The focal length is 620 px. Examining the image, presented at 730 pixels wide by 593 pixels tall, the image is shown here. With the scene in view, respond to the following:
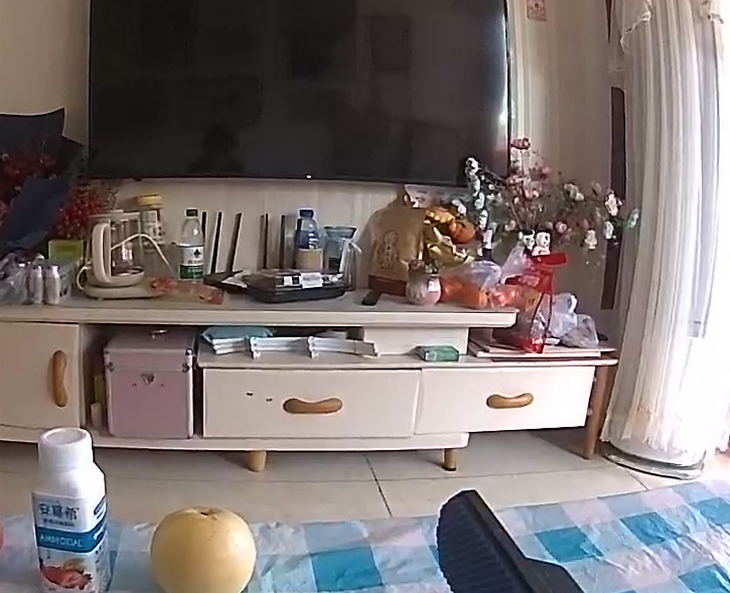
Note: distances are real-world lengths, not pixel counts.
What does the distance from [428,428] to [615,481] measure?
23.41 inches

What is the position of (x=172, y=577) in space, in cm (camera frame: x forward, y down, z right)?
(40.6, 20.7, -13.3)

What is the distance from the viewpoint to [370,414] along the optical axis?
157.6 centimetres

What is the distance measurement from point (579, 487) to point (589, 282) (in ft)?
2.013

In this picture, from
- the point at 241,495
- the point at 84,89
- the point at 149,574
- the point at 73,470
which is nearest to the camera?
the point at 73,470

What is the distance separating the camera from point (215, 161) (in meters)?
1.649

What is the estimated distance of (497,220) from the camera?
181.0 cm

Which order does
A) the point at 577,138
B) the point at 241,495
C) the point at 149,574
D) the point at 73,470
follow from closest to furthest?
the point at 73,470
the point at 149,574
the point at 241,495
the point at 577,138

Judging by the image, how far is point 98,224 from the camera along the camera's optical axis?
1402mm

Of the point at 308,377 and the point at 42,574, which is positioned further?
the point at 308,377

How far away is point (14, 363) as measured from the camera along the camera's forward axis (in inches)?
53.99

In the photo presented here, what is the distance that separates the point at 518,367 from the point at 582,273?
396 mm

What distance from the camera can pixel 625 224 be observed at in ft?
5.411

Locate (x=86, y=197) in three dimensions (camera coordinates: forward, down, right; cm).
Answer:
(157.8, -28.4, -75.9)

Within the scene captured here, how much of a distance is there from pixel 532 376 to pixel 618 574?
3.923 feet

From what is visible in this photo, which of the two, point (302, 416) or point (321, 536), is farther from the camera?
point (302, 416)

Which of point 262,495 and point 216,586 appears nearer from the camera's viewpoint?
point 216,586

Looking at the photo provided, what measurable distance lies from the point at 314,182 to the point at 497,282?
0.587 meters

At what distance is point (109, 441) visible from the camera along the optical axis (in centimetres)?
143.0

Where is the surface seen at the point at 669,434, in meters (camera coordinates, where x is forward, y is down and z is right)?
(1.651, 0.377, 0.923)

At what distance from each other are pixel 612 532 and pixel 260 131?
1.399 m

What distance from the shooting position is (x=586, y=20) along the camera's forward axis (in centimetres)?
184.2

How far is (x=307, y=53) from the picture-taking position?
1.644 meters
